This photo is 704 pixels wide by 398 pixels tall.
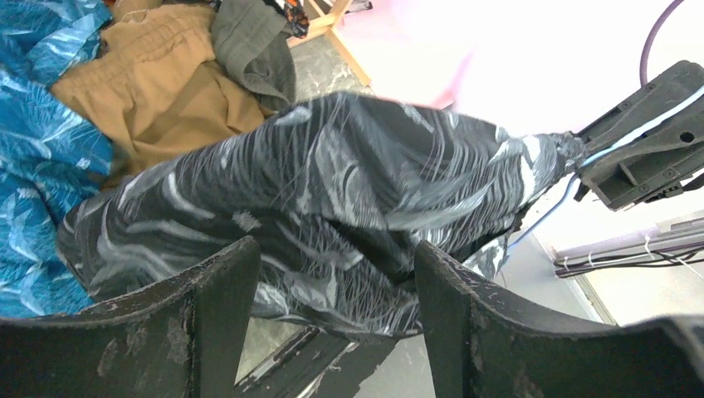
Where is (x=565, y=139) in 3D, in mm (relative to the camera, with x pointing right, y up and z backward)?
(113, 32, -187)

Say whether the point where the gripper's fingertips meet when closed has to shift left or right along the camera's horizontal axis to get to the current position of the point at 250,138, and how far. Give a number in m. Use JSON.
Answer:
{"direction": "left", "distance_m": 0.029}

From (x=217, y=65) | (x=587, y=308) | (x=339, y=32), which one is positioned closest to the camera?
(x=217, y=65)

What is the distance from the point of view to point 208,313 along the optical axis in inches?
3.75

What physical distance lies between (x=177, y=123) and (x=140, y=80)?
62 millimetres

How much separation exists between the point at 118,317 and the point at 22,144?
34.9cm

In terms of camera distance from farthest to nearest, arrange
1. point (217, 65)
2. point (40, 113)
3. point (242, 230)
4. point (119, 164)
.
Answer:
point (217, 65)
point (119, 164)
point (40, 113)
point (242, 230)

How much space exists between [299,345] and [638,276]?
0.860 metres

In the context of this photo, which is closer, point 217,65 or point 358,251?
point 358,251

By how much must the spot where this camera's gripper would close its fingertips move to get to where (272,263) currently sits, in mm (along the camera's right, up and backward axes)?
(-27, -9, -4)

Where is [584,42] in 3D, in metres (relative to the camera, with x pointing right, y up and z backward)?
(0.421, 0.287, -0.640)

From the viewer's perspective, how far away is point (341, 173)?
0.123 meters

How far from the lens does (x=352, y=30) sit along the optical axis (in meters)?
0.759

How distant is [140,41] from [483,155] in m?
0.447

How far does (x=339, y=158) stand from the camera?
120mm

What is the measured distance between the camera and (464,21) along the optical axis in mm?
759

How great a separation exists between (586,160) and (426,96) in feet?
2.020

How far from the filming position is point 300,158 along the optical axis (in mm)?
122

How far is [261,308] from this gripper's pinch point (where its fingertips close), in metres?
0.054

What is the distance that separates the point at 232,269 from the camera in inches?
4.47

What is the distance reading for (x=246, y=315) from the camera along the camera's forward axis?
0.424 feet

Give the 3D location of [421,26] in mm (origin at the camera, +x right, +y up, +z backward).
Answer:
(163, 406, -828)

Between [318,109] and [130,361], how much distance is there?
0.083 meters

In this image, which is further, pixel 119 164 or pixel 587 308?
pixel 587 308

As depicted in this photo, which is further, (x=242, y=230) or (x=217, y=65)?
(x=217, y=65)

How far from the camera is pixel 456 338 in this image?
90 millimetres

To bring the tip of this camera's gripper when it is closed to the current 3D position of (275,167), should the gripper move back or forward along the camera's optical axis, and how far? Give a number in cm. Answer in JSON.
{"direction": "back", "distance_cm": 2.5}
